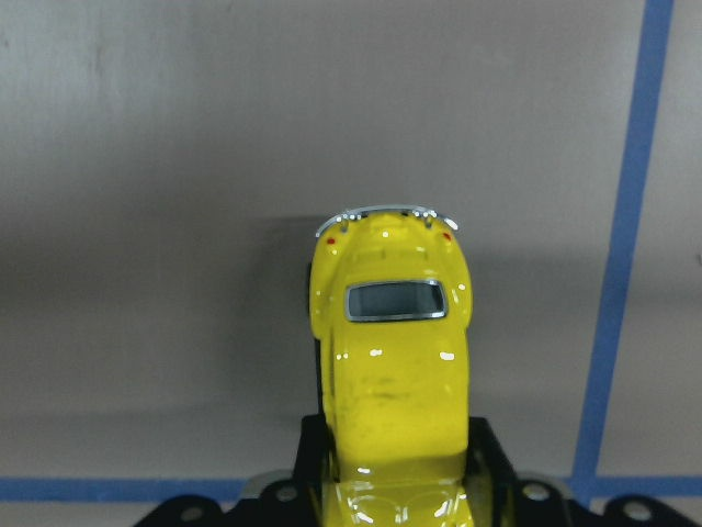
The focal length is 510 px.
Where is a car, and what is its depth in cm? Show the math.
Pixel: (391, 291)
Opposite edges: (319, 366), (469, 365)
Size in the image = sqrt((469 - 319)^2 + (366 - 365)^2) = 150 px
True size: about 4.0 cm
Distance = focal length * true size / size in the image = 510 * 4.0 / 150 = 13.6 cm
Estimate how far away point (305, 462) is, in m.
0.125
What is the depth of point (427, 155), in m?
0.169
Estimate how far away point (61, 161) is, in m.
0.161
